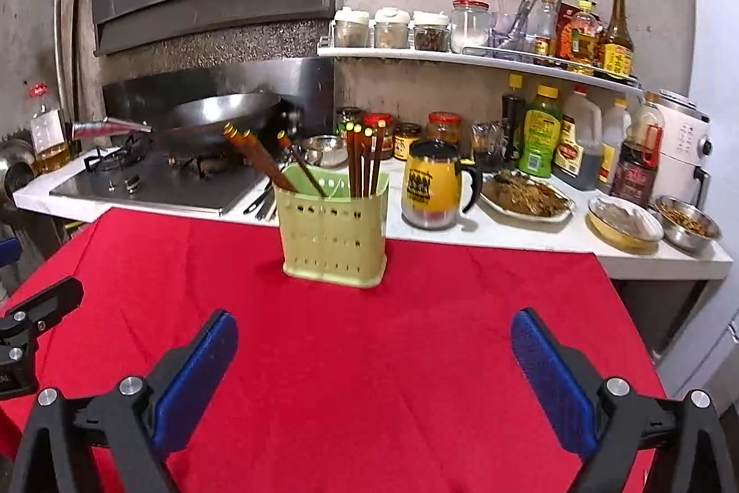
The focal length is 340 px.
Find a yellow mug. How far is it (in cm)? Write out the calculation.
Position in the image: (431, 184)
Opposite edges: (433, 229), (449, 143)
Size in pixels = √((449 − 433)² + (229 − 143)²) = 87 px
True size ≈ 14.8 cm
Depth = focal length × true size / size in pixels = 340 × 14.8 / 87 = 57.8 cm
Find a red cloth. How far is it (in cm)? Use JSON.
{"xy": [378, 423], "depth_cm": 28.0}
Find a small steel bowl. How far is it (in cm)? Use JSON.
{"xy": [323, 151], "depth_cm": 80.5}
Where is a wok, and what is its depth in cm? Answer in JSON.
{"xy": [189, 128], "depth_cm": 60.5}
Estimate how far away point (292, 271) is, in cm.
46.8
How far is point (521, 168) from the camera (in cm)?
84.8
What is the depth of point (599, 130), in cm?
70.4
